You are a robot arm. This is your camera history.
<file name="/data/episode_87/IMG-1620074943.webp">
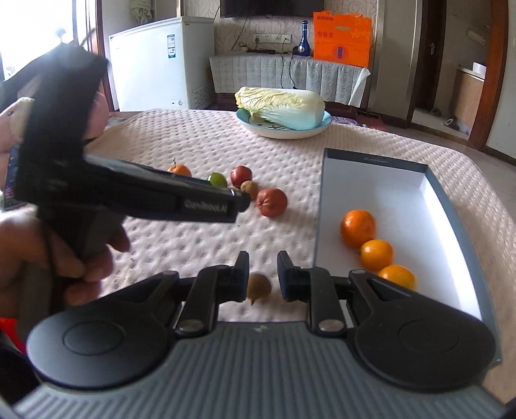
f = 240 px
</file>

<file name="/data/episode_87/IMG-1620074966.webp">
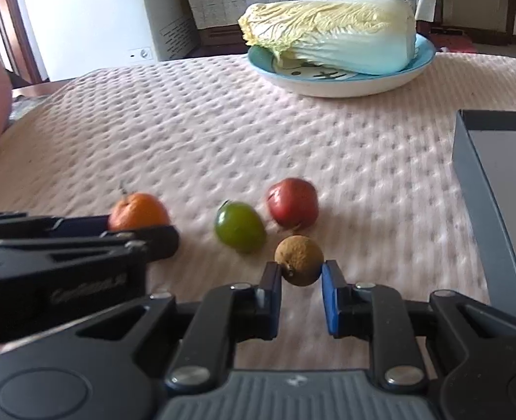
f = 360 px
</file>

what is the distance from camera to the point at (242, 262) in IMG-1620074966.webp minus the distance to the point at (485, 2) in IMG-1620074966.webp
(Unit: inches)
Just about -49.6 inches.

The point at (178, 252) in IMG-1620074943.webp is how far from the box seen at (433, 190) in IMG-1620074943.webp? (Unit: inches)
roughly 13.3 inches

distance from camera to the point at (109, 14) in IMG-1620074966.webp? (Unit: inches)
Approximately 59.0 inches.

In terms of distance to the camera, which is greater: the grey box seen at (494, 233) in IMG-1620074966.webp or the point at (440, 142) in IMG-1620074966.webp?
The point at (440, 142) in IMG-1620074966.webp is deeper.

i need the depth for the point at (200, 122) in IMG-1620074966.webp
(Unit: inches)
13.3 inches or so.

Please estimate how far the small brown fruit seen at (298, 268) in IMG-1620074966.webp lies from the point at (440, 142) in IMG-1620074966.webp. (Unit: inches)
7.5 inches or so.

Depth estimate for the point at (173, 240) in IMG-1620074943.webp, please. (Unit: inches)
9.9 inches from the camera.

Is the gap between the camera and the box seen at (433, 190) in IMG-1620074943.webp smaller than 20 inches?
yes

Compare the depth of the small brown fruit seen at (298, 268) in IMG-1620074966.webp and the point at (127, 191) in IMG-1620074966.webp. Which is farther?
My answer is the point at (127, 191) in IMG-1620074966.webp.

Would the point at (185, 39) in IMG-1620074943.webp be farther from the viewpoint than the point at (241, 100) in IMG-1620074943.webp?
yes

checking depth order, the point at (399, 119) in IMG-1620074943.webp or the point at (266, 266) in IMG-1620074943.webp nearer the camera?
The point at (266, 266) in IMG-1620074943.webp is nearer the lens.

